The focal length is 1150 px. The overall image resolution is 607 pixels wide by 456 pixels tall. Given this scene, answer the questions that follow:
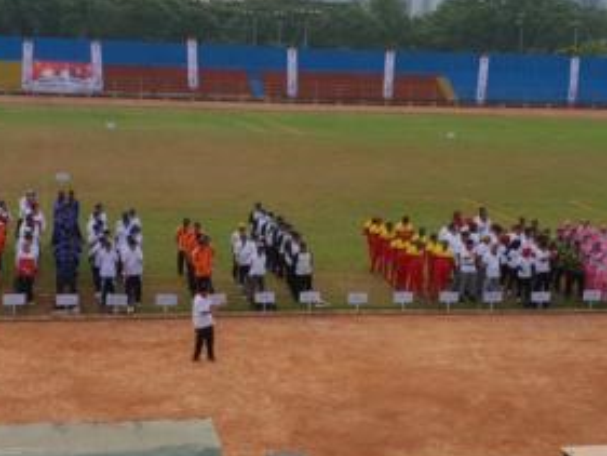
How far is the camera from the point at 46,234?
2715cm

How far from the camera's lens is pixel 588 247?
23.3 metres

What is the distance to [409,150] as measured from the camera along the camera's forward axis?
49441mm

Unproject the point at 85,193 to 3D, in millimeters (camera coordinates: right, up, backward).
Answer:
(-6481, 1028, -33975)

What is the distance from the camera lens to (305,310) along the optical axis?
20.9m

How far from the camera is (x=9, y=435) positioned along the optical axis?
9.05m

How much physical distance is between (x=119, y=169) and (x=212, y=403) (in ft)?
81.8

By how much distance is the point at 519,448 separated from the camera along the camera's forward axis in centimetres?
1421

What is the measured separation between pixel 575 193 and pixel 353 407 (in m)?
24.2

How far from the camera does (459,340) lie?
19.3 m

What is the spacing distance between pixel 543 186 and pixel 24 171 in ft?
57.4

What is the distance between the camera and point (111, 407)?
15.0 m

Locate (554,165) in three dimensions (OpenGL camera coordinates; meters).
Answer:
(9.90, 2.48, -45.33)

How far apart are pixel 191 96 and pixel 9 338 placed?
6194cm

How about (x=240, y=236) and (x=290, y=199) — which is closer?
(x=240, y=236)

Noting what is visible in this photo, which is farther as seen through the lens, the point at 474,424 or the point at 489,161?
the point at 489,161

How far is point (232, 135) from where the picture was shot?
5350 cm

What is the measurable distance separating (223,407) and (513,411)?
12.9 feet

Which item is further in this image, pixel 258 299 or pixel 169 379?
pixel 258 299

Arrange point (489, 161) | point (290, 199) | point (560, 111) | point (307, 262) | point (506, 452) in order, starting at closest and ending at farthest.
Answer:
point (506, 452) < point (307, 262) < point (290, 199) < point (489, 161) < point (560, 111)

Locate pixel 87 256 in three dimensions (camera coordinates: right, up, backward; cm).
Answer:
(-471, -61, -2496)

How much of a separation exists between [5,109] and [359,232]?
3931 centimetres

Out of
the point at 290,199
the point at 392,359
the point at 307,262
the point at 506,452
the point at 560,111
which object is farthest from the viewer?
the point at 560,111
